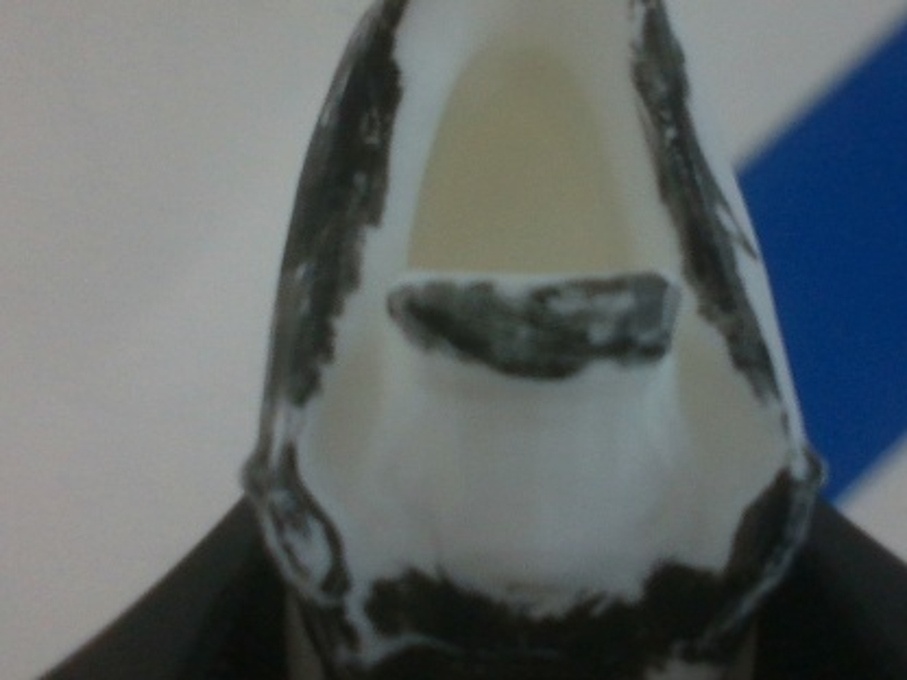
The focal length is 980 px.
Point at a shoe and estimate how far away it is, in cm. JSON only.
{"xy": [533, 419], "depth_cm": 9.3}
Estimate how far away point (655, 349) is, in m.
0.101
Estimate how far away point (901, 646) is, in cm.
7.6
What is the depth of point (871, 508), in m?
0.301
